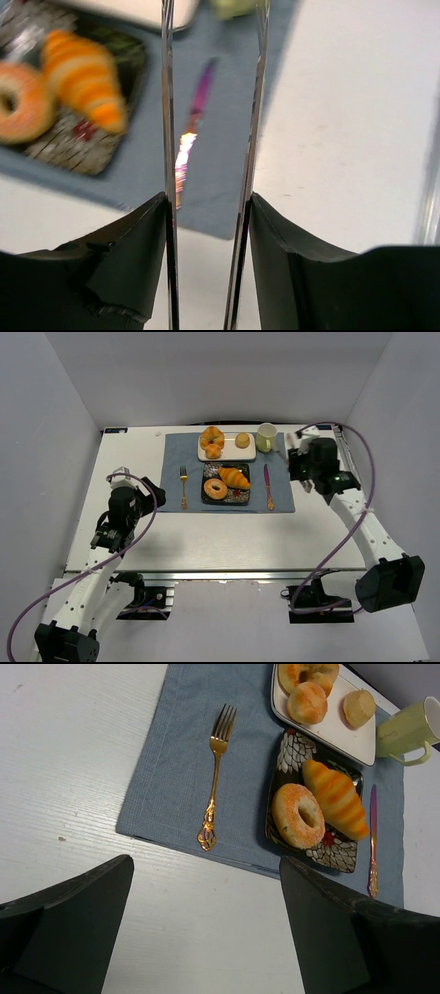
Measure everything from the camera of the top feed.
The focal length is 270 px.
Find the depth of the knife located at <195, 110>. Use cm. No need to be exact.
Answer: The camera is 37 cm from the knife located at <195, 110>.
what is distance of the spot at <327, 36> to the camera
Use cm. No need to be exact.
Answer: It's 39 cm away.
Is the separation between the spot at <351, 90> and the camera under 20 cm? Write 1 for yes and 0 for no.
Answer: 0
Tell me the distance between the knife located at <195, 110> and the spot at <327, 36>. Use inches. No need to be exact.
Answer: Roughly 9 in in a straight line.
